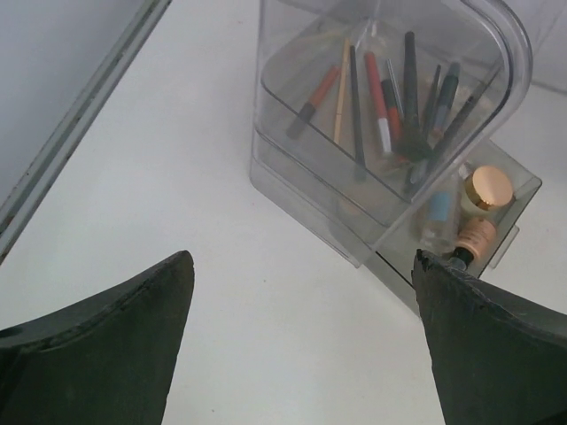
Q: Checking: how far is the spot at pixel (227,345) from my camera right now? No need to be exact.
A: 39 cm
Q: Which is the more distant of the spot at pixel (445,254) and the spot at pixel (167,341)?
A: the spot at pixel (445,254)
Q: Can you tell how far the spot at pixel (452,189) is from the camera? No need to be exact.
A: 45 cm
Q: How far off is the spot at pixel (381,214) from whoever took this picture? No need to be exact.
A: 34 cm
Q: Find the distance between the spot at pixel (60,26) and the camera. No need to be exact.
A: 48 cm
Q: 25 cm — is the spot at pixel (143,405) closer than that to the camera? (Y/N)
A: Y
